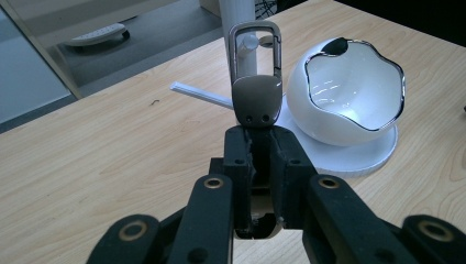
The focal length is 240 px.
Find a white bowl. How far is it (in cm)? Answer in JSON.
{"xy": [345, 91], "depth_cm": 33.5}
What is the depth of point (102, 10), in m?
1.215
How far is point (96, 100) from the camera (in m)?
0.427
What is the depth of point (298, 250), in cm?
24.8
